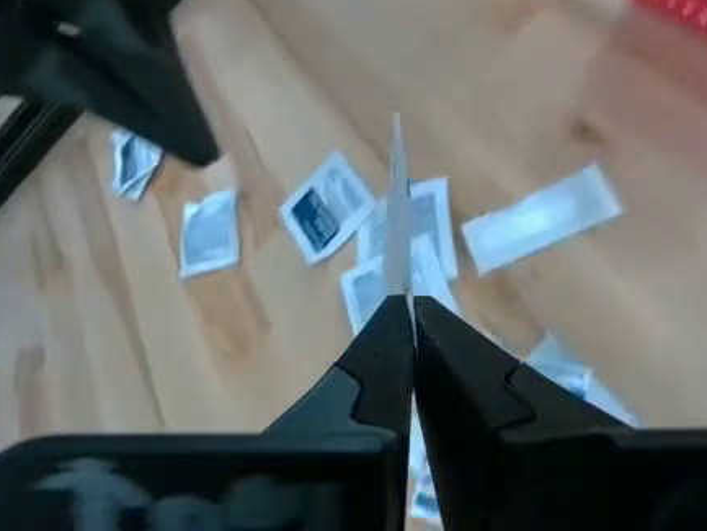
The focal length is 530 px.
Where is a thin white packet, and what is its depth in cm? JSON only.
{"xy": [575, 205], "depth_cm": 21.2}
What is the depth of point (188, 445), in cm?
3.5
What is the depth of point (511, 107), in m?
0.244
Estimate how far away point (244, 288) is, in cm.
29.5
